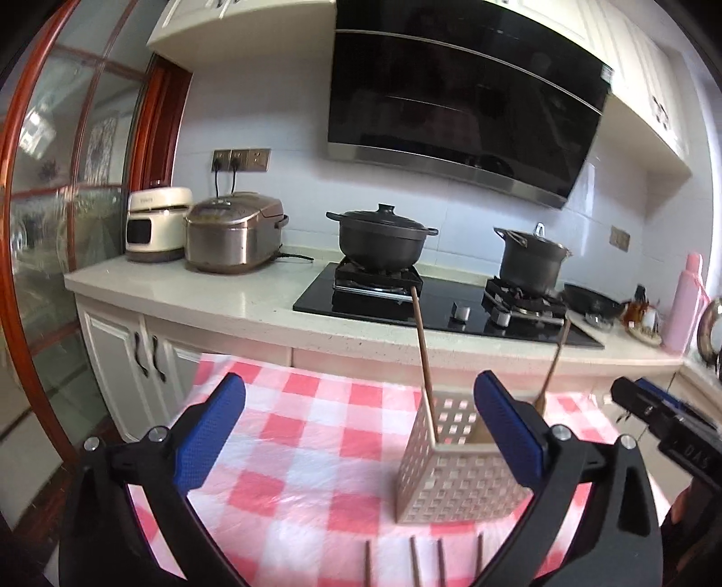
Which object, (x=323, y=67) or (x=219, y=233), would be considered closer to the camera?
(x=219, y=233)

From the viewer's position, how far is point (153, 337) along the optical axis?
518mm

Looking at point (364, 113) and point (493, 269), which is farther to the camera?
point (493, 269)

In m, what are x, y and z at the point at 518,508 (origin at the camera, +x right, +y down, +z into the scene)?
(0.201, 0.267, 0.233)

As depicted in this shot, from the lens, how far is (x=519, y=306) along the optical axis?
2.171 ft

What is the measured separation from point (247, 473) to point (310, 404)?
0.543ft

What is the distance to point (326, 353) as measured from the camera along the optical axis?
0.469 m

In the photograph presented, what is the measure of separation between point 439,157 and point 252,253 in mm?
644

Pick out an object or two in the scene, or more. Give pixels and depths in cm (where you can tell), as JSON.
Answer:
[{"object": "rice cooker", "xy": [235, 235], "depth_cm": 65.2}, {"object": "beige perforated utensil basket", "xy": [456, 483], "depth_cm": 19.4}, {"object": "kitchen counter", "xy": [216, 302], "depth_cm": 51.3}, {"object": "red-checked tablecloth", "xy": [293, 451], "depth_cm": 31.8}, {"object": "pink bottle", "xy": [686, 302]}]

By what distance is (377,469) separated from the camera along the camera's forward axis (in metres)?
0.308

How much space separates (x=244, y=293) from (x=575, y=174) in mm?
1129

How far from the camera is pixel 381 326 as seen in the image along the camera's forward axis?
0.515 meters

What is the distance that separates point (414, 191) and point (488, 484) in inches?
36.74

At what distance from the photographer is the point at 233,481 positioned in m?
0.250

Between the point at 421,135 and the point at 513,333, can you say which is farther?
the point at 421,135

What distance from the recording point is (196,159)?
928mm

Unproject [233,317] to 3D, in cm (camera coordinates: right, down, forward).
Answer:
(-22.8, 3.6, 46.4)

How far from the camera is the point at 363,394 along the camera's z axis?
461 millimetres
